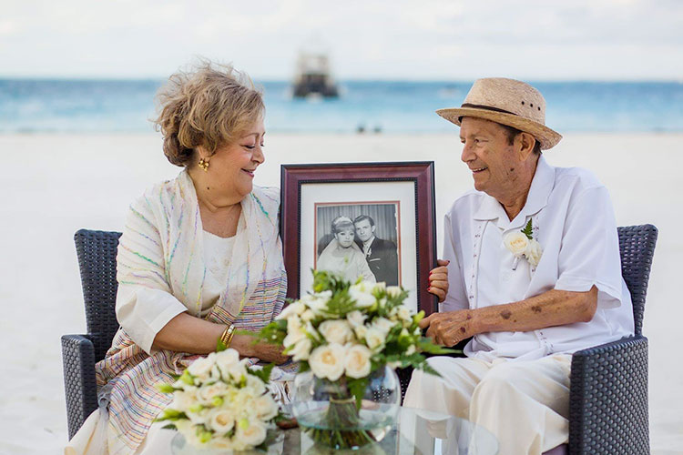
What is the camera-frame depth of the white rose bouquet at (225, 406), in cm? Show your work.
Edges: (159, 415), (278, 414)
Actual span across the view: about 31.1 cm
Span in pixels = sqrt((278 - 159)^2 + (415 - 414)^2) = 119 px
Focal length: about 890 px
Depth = focal length * actual span / span in pixels = 890 * 31.1 / 119 = 232.6 cm
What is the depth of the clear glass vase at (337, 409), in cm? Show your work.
Edges: (291, 402), (400, 402)
Actual span across the view: about 28.9 cm
Span in pixels = 400 - 291 = 109 px
Depth = focal length * actual span / span in pixels = 890 * 28.9 / 109 = 236.0 cm
